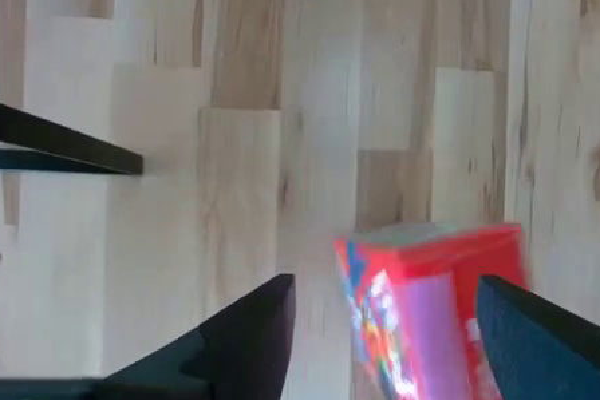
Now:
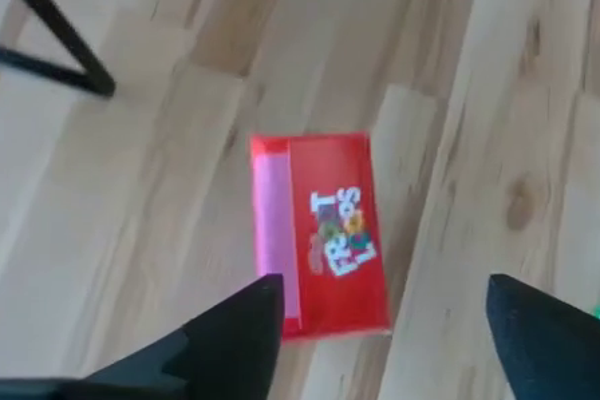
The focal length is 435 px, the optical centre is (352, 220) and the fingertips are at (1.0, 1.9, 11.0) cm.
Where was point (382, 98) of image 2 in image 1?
[433, 89]
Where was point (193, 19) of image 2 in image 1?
[201, 53]
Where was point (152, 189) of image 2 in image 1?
[218, 257]
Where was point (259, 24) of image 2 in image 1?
[274, 36]
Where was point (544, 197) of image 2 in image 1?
out of view
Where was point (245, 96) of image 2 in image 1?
[285, 130]
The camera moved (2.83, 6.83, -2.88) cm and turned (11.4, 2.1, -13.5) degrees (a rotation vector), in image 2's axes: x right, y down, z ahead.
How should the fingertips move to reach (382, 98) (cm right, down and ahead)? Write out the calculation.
In image 1: (433, 89)
Lens distortion: small
Without the rotation = (433, 89) rotated by (-11.4, -2.1, 13.5) degrees = (431, 198)
Parallax in y = 198 - 98 = 100 px
Pixels from centre = 198 - 220 = -22 px
Depth = (focal length * move down - pixels from centre * move ahead) / parallax = (435 * 6.83 - (-22) * (-2.88)) / 100 = (2971.05 - 63.36) / 100 = 2907.69 / 100 = 29.1 cm
Right of the camera = (x - centre x) * depth / focal length = (382 - 352) * 29.1 / 435 = 2.0 cm
Down from the camera = (y - centre y) * depth / focal length = (98 - 220) * 29.1 / 435 = -8.2 cm
Offset = (right, down, depth) - fingertips = (2.0, -8.2, 29.1) - (1.0, 1.9, 11.0) = (1.0, -10.1, 18.1) cm
Between the fingers? no
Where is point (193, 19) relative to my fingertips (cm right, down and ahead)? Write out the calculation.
In image 1: (201, 53)
Lens distortion: small
Without the rotation = (201, 53) rotated by (-11.4, -2.1, 13.5) degrees = (224, 114)
Parallax in y = 114 - 19 = 95 px
Pixels from centre = 114 - 220 = -106 px
Depth = (focal length * move down - pixels from centre * move ahead) / parallax = (435 * 6.83 - (-106) * (-2.88)) / 95 = (2971.05 - 305.28) / 95 = 2665.77 / 95 = 28.1 cm
Right of the camera: about -10.4 cm
Down from the camera: about -13.1 cm
Offset = (right, down, depth) - fingertips = (-10.4, -13.1, 28.1) - (1.0, 1.9, 11.0) = (-11.4, -15.0, 17.1) cm
Between the fingers? no
